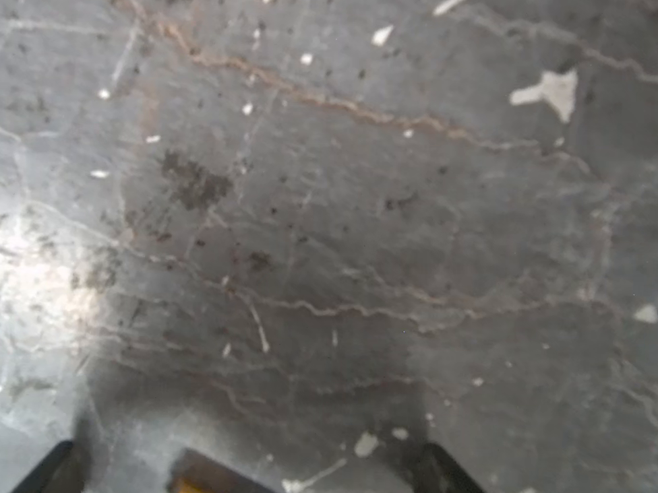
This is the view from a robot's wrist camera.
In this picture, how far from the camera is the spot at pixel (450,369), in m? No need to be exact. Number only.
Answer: 0.10
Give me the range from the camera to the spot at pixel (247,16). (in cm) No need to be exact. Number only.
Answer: 7
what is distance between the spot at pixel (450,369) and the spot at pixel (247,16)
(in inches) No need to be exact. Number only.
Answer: 3
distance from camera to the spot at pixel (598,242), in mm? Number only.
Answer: 95
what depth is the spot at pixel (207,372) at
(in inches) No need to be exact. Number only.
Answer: 4
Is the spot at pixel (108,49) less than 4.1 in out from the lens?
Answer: yes
